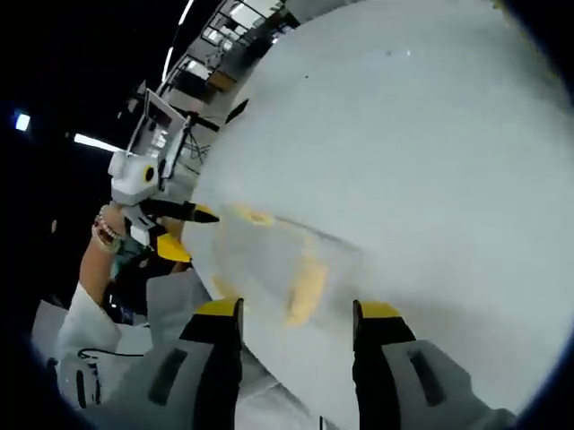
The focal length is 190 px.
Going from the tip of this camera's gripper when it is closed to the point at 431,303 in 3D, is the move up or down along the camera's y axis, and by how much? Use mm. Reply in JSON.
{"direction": "down", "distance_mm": 24}

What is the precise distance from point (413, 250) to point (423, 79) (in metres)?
0.245

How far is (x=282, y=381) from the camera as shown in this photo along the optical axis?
0.214 m

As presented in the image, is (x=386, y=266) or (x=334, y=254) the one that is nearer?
(x=386, y=266)

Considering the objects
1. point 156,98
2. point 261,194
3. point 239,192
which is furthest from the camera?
point 156,98

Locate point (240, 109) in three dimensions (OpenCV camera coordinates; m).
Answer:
(-0.194, -0.394, 0.590)

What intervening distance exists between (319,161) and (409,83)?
19.2 cm

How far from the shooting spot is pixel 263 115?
448 millimetres

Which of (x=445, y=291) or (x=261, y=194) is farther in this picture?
(x=261, y=194)

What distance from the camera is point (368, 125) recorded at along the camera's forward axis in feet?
0.739

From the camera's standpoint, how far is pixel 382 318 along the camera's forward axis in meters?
0.080

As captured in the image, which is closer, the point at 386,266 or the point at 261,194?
the point at 386,266

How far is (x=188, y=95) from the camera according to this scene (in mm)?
3847

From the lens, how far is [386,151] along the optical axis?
200mm

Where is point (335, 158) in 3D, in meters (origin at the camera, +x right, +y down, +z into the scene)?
(0.058, -0.083, 0.251)

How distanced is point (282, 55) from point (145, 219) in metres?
0.729

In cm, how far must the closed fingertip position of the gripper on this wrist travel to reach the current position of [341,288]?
8.8

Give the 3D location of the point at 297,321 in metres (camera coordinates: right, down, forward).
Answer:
(0.004, 0.139, 0.229)

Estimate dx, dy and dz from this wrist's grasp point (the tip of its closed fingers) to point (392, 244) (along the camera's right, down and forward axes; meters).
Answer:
(0.089, -0.029, 0.047)

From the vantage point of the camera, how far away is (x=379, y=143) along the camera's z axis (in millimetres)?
208

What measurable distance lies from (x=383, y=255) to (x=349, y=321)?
0.082 metres

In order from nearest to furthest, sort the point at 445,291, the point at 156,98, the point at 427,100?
1. the point at 445,291
2. the point at 427,100
3. the point at 156,98

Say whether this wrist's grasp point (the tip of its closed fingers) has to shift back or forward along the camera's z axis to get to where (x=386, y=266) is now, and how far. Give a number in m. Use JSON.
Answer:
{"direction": "forward", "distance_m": 0.046}

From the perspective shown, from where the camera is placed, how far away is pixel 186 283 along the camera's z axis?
0.470m

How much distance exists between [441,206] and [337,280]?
141 mm

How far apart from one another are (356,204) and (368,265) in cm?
7.2

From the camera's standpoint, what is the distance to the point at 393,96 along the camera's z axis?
0.668ft
